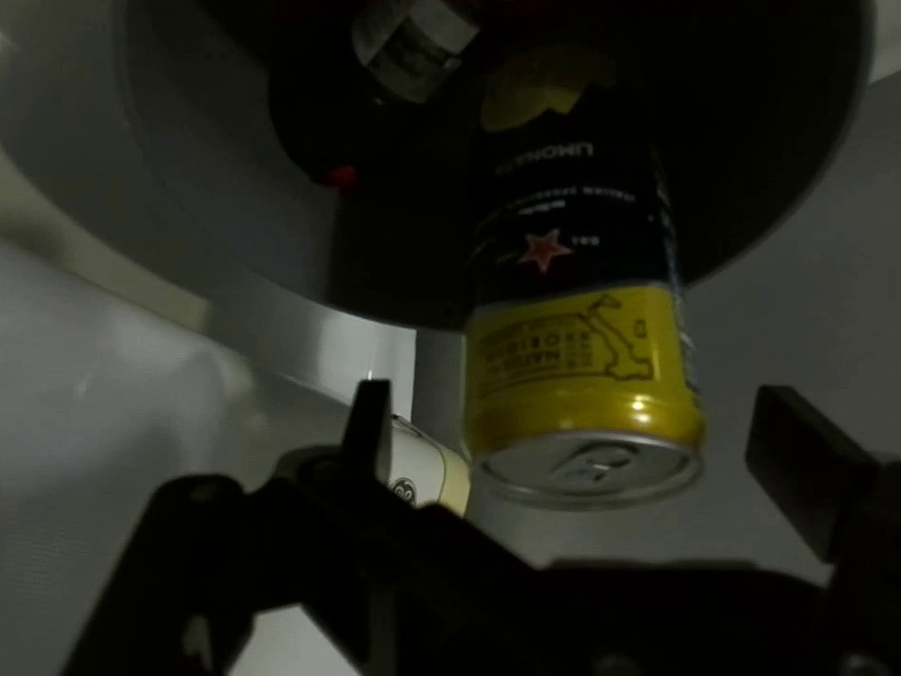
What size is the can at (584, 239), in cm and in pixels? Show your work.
True span ≈ 12.6 cm
Endpoints: (584, 49), (584, 508)
Span in the image = 508 - 49 = 459 px
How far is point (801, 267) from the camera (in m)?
0.290
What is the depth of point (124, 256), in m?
0.268
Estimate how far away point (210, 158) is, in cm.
19.3
